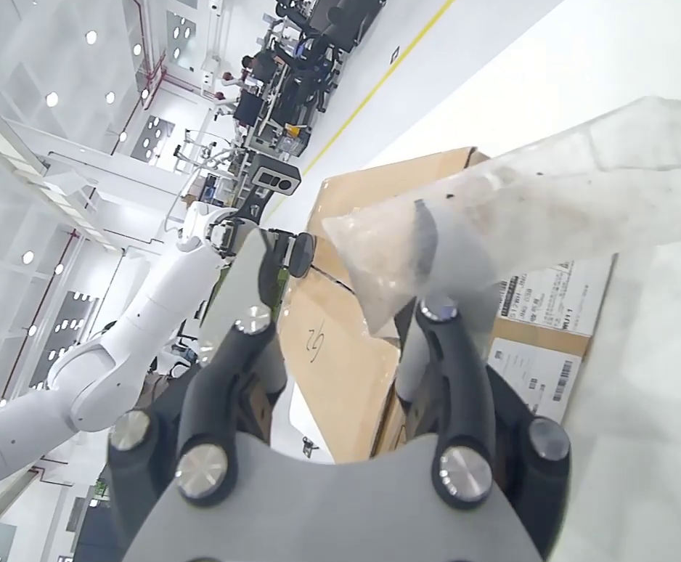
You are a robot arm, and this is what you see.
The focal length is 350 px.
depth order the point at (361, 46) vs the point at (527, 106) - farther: the point at (361, 46)
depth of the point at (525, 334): 0.25 meters
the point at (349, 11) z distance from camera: 3.50 meters
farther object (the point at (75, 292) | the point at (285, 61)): the point at (75, 292)
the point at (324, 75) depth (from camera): 4.35 meters
